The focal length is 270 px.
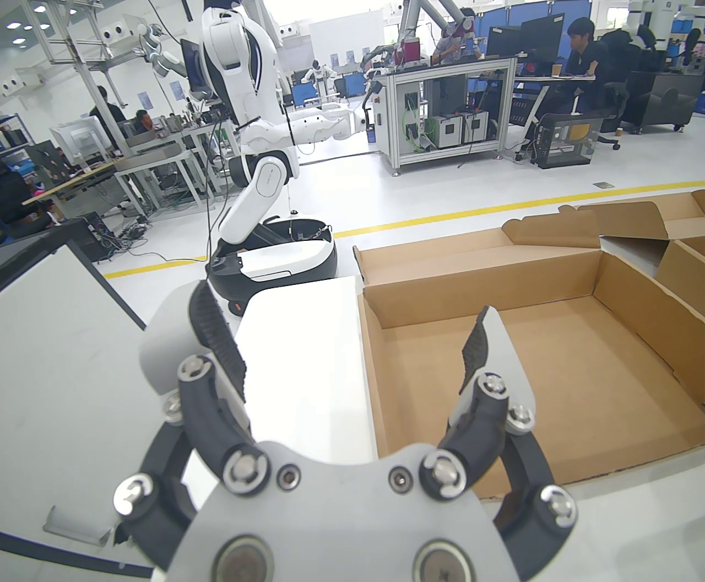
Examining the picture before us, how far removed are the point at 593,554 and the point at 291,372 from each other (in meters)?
0.320

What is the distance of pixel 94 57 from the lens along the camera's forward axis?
309.2cm

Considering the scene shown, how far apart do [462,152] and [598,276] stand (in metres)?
3.001

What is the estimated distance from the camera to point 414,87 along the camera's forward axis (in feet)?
8.024

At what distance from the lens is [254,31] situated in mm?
873

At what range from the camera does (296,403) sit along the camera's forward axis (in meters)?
0.312

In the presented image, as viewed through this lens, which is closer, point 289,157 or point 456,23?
point 289,157

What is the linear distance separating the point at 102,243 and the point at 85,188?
84.4 cm

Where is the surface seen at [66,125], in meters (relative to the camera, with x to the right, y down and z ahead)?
(-3.033, -1.850, 2.576)

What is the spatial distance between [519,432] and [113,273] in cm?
305.9

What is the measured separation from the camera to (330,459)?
0.855ft

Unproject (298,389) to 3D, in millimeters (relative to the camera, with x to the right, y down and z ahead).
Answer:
(-56, 118, 324)

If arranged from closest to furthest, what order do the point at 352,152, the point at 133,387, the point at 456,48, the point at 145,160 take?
the point at 133,387 → the point at 456,48 → the point at 145,160 → the point at 352,152

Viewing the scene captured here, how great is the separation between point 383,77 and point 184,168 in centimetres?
231.3

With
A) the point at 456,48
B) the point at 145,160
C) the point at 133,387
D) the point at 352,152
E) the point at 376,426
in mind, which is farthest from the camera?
the point at 352,152

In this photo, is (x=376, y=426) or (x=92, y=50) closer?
(x=376, y=426)

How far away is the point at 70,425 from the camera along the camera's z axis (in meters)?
0.334

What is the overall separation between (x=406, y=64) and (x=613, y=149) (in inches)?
92.16

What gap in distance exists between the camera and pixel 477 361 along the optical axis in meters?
0.103

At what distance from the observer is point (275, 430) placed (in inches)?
11.47

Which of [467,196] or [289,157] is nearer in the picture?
[289,157]

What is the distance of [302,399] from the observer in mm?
314

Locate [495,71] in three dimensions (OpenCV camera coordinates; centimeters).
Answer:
(153.3, -225.6, 249.6)
